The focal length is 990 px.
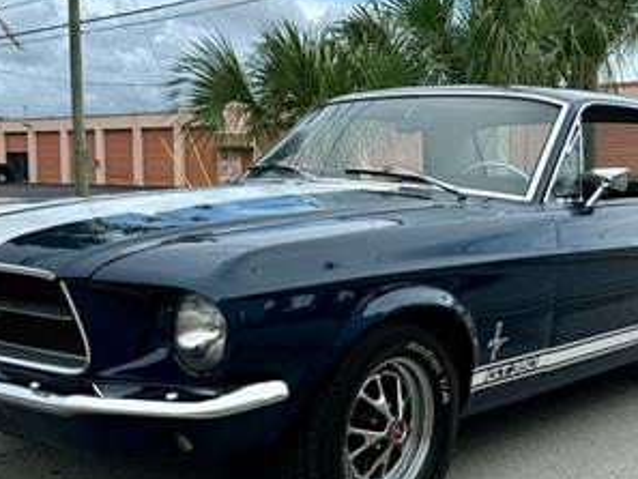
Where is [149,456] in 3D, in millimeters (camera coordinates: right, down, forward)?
(-467, 599, 2718)

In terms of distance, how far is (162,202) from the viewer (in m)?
3.63

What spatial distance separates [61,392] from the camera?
8.91 ft

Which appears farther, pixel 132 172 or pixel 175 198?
pixel 132 172

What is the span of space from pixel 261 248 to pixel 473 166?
173 cm

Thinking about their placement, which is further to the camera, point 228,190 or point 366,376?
point 228,190

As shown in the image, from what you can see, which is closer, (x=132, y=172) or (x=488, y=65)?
(x=488, y=65)

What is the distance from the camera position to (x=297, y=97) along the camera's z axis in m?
9.71

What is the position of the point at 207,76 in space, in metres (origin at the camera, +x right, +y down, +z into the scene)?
(-1.11, -1.63, 9.92)

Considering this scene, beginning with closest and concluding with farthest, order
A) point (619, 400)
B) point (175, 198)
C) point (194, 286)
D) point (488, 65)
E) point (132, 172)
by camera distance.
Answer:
1. point (194, 286)
2. point (175, 198)
3. point (619, 400)
4. point (488, 65)
5. point (132, 172)

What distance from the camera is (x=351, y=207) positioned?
3.58 metres

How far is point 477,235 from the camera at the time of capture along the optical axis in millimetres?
3515

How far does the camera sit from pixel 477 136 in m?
4.42

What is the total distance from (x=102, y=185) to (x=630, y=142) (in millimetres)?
44375

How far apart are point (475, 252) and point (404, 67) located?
6.61 metres

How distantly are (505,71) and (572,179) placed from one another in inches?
222

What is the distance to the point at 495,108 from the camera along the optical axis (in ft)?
14.8

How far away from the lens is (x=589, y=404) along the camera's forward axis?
5.06 meters

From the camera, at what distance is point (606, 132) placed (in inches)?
203

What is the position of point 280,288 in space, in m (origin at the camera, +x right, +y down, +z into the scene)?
(-0.11, 0.14, 2.76)

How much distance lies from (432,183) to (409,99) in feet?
2.44

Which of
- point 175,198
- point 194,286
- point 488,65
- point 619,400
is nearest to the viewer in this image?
point 194,286

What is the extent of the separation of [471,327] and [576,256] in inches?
31.7
